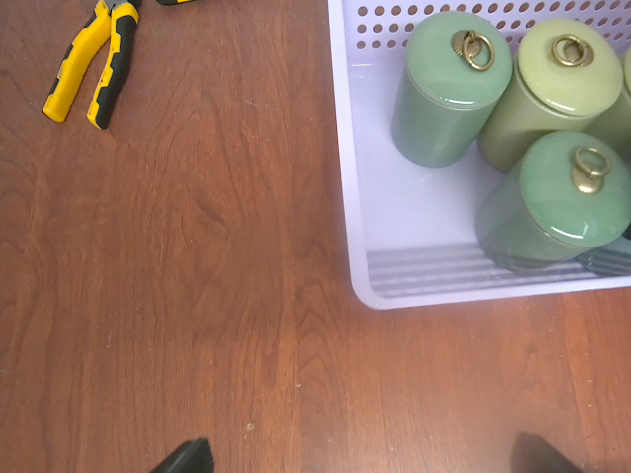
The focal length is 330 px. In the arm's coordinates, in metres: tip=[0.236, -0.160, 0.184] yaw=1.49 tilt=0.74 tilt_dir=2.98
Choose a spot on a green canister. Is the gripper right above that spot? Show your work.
Green canister: pixel (457, 63)
Where the gripper would land: (349, 391)
Gap right in the picture ≈ 0.072 m
Gap up in the picture ≈ 0.212 m
Picture right, in the arm's axes = (cos(yaw), sin(yaw)) = (cos(1.49), sin(1.49)) = (0.081, 0.997)
Picture up, in the arm's axes = (-sin(yaw), cos(yaw)) = (-0.997, 0.081)
Move = gap right × picture right + gap up × picture up = 0.072 × (0.081, 0.997) + 0.212 × (-0.997, 0.081) = (-0.206, 0.089) m
Goal = tip + move = (0.236, -0.160) + (-0.206, 0.089) = (0.030, -0.071) m
Distance to move = √((-0.206)² + 0.089²) = 0.224 m
Lined up (within 0.02 m)? 0.224 ≥ 0.02, so no
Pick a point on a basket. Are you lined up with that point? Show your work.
Basket: pixel (418, 261)
Where the gripper would land: (349, 391)
Gap right in the picture ≈ 0.061 m
Gap up in the picture ≈ 0.101 m
Picture right, in the arm's axes = (cos(yaw), sin(yaw)) = (cos(1.49), sin(1.49)) = (0.081, 0.997)
Picture up, in the arm's axes = (-sin(yaw), cos(yaw)) = (-0.997, 0.081)
Move = gap right × picture right + gap up × picture up = 0.061 × (0.081, 0.997) + 0.101 × (-0.997, 0.081) = (-0.096, 0.069) m
Goal = tip + move = (0.236, -0.160) + (-0.096, 0.069) = (0.140, -0.091) m
Distance to move = √((-0.096)² + 0.069²) = 0.118 m
Lined up (within 0.02 m)? 0.118 ≥ 0.02, so no
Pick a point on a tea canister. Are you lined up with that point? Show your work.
Tea canister: pixel (564, 85)
Where the gripper would land: (349, 391)
Gap right in the picture ≈ 0.150 m
Gap up in the picture ≈ 0.198 m
Picture right, in the arm's axes = (cos(yaw), sin(yaw)) = (cos(1.49), sin(1.49)) = (0.081, 0.997)
Picture up, in the arm's axes = (-sin(yaw), cos(yaw)) = (-0.997, 0.081)
Move = gap right × picture right + gap up × picture up = 0.150 × (0.081, 0.997) + 0.198 × (-0.997, 0.081) = (-0.185, 0.166) m
Goal = tip + move = (0.236, -0.160) + (-0.185, 0.166) = (0.051, 0.006) m
Distance to move = √((-0.185)² + 0.166²) = 0.249 m
Lined up (within 0.02 m)? 0.249 ≥ 0.02, so no
